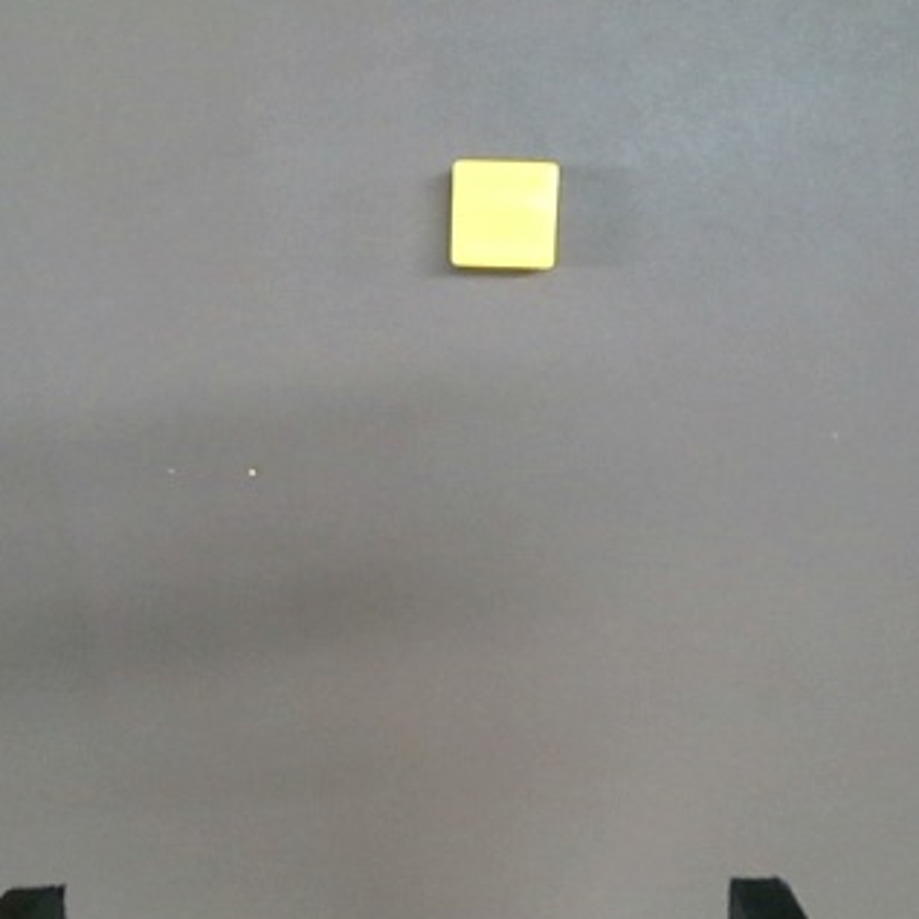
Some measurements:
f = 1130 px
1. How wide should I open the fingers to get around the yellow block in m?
0.048m
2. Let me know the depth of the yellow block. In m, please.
0.533m
